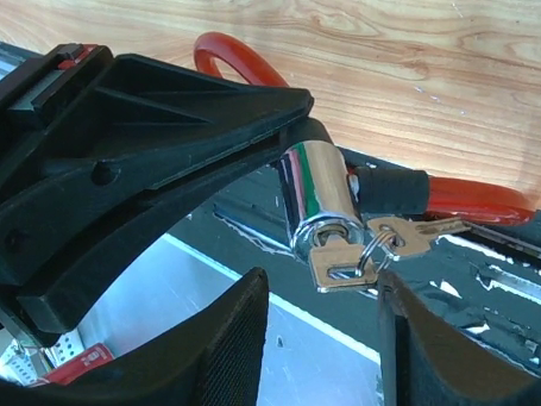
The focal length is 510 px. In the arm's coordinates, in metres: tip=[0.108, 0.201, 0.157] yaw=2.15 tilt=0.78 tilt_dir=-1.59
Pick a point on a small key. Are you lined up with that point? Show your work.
Small key: pixel (417, 233)
Spot straight below the gripper: (324, 280)
Error right in the image: about 0.009 m
Error up in the image: about 0.003 m
Image right, in the arm's axes = (cos(yaw), sin(yaw)) = (cos(2.15), sin(2.15)) = (-0.547, 0.837)
Image up, in the arm's axes = (-sin(yaw), cos(yaw)) = (-0.837, -0.547)
Move = error right * image right + error up * image up = 0.009 * (-0.547, 0.837) + 0.003 * (-0.837, -0.547) = (-0.007, 0.006) m
Target = tip + move = (0.108, 0.201) + (-0.007, 0.006) = (0.101, 0.207) m
Length of the move = sqrt((-0.007)^2 + 0.006^2) = 0.009 m
Lined up (within 0.02 m)? 0.009 < 0.02, so yes
